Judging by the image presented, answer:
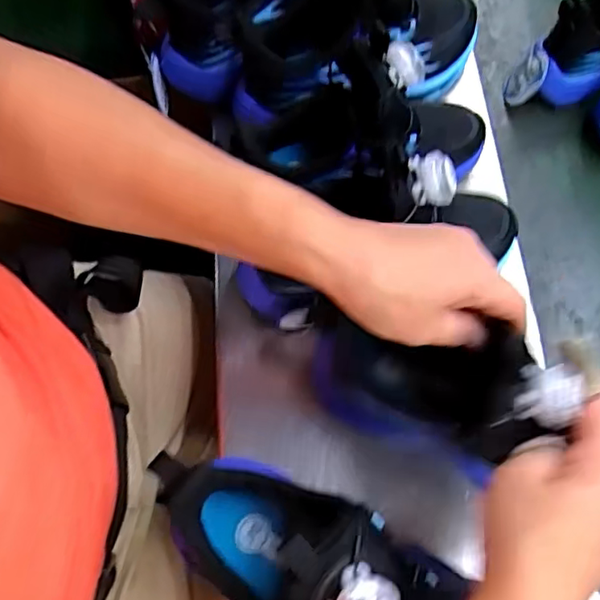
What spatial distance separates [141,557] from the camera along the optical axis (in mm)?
416

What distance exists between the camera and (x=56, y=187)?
11.39 inches

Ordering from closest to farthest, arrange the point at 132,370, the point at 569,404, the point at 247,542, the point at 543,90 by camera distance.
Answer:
the point at 569,404
the point at 247,542
the point at 132,370
the point at 543,90

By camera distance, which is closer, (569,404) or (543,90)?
(569,404)

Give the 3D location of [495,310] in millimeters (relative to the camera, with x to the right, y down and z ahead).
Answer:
(103, 5, 297)

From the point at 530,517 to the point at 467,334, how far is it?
10.4 centimetres

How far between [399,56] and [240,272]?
176mm

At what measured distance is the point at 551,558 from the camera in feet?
0.73

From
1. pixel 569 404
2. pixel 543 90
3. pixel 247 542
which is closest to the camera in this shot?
pixel 569 404

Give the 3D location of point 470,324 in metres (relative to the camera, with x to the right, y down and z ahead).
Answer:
(0.093, 0.013, 0.308)

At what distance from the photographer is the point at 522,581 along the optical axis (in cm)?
21.8

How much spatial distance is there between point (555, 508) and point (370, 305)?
11.9cm

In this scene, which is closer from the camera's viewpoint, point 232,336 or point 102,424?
point 102,424

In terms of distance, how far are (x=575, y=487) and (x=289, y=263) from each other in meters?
0.16

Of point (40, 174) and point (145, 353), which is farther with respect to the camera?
point (145, 353)

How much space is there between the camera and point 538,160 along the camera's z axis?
1.715 feet

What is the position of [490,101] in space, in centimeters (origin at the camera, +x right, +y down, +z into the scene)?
(18.7, -19.5, 55.5)

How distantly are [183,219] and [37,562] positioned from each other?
16.7 centimetres

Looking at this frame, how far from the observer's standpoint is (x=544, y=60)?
49.3 centimetres

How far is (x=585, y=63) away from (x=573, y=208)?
0.13m

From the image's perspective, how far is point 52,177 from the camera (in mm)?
285

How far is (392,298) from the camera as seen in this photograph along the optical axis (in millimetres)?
271

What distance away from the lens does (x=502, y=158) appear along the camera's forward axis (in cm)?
53.0
